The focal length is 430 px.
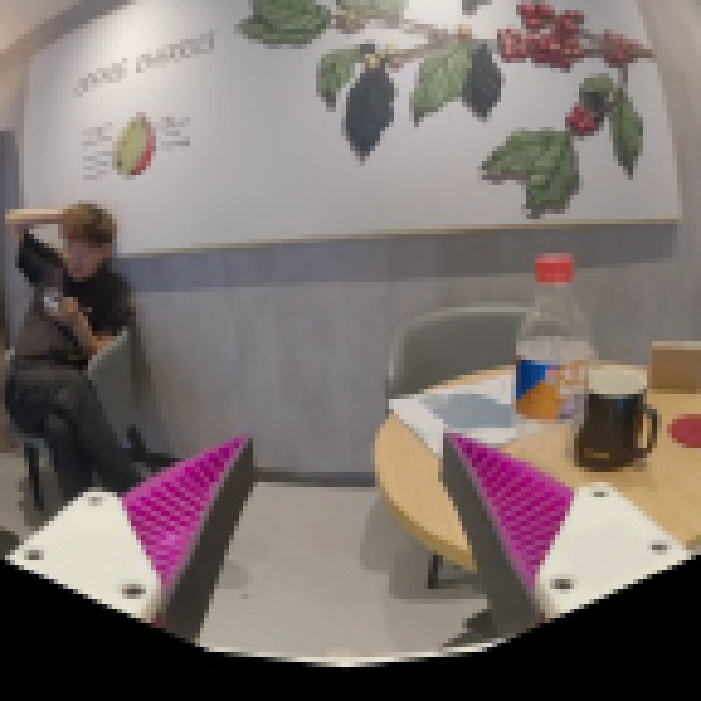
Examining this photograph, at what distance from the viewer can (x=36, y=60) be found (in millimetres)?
1342

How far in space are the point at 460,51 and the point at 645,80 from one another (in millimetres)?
801

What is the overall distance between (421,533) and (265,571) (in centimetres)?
112.7

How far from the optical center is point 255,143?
4.547ft

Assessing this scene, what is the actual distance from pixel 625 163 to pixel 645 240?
0.32m

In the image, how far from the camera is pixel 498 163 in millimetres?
1311

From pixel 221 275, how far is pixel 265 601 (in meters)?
1.21

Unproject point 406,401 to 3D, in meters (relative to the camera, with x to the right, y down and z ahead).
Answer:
(0.093, 0.087, 0.706)

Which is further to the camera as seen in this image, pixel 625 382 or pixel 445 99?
pixel 445 99

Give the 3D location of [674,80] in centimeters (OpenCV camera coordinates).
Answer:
(140.9, -106.0, 110.9)

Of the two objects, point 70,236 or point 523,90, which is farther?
point 70,236

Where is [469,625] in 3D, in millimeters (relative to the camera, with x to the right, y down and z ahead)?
(341, 826, 1010)

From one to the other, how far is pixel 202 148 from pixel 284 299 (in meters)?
0.67

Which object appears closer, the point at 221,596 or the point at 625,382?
the point at 625,382

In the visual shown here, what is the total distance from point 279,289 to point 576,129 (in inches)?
50.26

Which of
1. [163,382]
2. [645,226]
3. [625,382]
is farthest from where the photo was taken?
[163,382]

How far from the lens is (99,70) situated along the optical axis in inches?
52.78

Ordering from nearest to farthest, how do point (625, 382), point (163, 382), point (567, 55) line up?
point (625, 382), point (567, 55), point (163, 382)

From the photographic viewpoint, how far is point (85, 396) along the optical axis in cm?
110.9

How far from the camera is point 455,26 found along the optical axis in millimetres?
1169

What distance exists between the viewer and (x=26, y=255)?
1342 mm

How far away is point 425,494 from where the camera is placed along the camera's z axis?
0.46 metres

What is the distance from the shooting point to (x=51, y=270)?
1.38m
